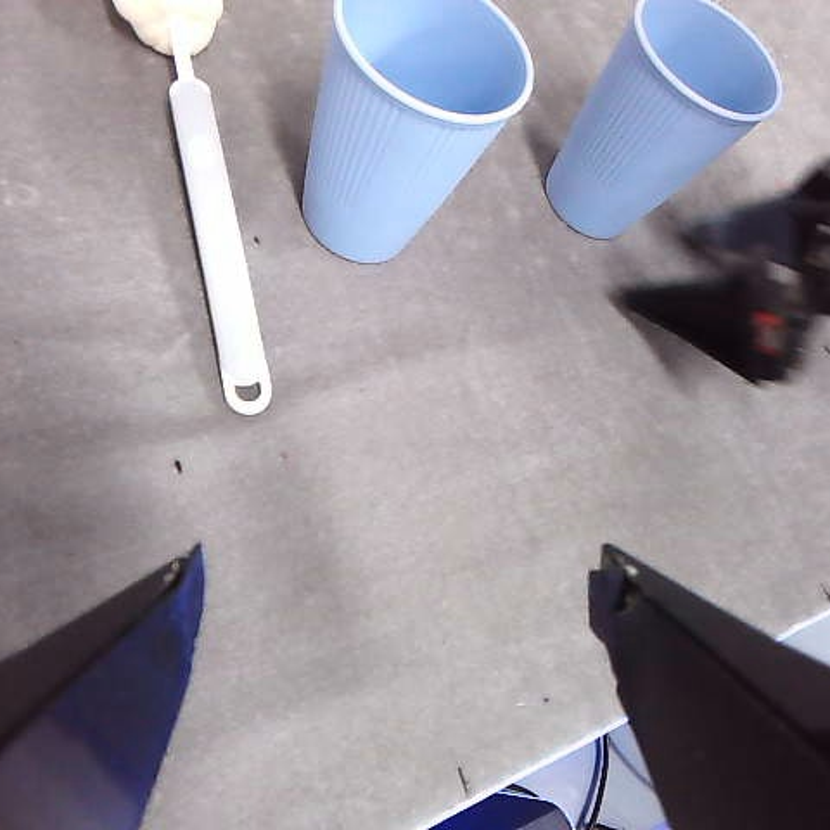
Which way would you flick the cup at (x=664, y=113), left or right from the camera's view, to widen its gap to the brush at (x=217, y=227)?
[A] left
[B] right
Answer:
B
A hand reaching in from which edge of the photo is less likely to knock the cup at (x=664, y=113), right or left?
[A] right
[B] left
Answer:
B
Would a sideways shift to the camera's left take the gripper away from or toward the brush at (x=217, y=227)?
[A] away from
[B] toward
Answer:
B
